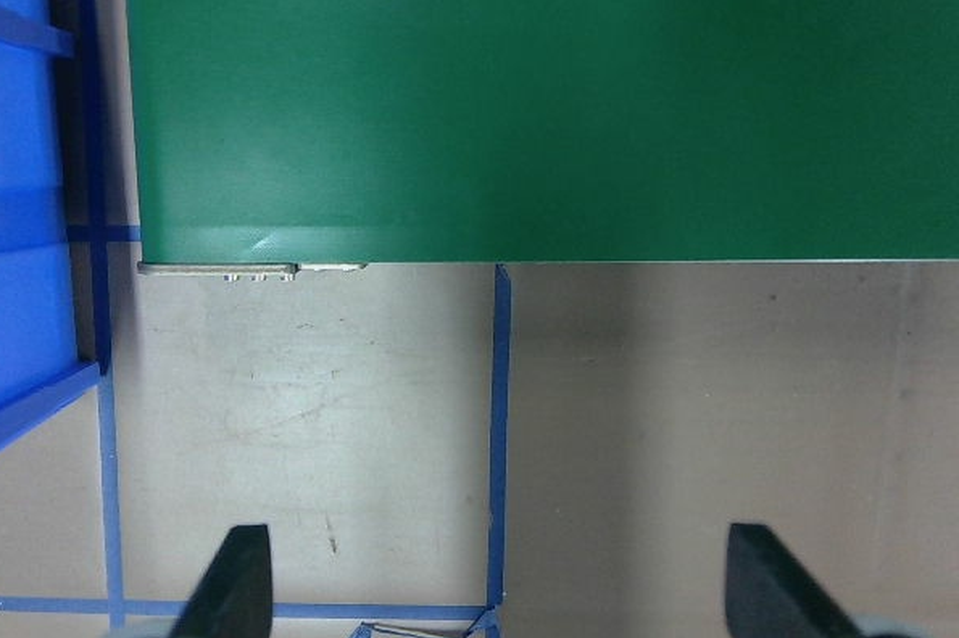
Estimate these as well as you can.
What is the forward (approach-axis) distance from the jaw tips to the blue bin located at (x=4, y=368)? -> ~8.1 inches
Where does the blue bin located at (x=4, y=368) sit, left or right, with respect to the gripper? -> left
